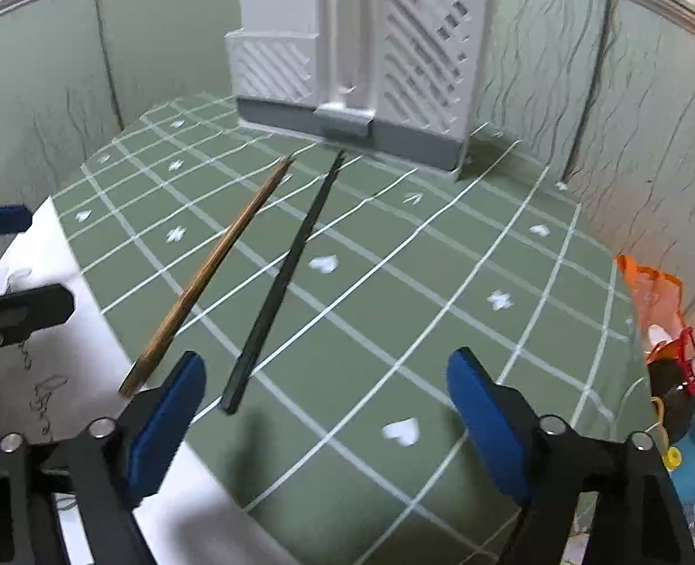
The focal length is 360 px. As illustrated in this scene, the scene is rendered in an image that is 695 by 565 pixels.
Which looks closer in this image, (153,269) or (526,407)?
(526,407)

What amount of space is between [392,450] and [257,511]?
64mm

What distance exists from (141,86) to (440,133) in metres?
0.79

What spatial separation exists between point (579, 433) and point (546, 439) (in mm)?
114

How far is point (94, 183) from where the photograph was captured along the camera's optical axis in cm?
27.7

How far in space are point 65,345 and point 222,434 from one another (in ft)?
0.39

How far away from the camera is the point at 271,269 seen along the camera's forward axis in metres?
0.21

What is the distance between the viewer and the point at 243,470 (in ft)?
0.44

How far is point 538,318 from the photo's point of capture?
0.637ft

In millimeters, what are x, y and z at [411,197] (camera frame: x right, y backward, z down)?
(51, -271, -66)

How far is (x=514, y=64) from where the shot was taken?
21.06 inches

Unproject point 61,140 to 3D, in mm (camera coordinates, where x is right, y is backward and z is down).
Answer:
(-646, -561, -317)

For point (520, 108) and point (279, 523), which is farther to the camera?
point (520, 108)

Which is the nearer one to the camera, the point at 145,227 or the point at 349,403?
the point at 349,403

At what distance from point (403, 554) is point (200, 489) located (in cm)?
8.9

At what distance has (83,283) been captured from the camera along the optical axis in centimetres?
19.5

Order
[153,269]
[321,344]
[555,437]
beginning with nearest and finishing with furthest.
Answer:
[555,437] < [321,344] < [153,269]

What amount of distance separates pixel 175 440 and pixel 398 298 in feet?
0.48

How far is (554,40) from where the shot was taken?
1.479 feet

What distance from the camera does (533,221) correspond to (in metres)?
0.26

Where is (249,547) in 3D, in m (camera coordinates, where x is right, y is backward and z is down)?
(-0.037, -0.110, 0.108)

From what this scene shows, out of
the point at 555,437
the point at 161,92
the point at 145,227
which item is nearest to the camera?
the point at 555,437

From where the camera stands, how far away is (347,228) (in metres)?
0.24
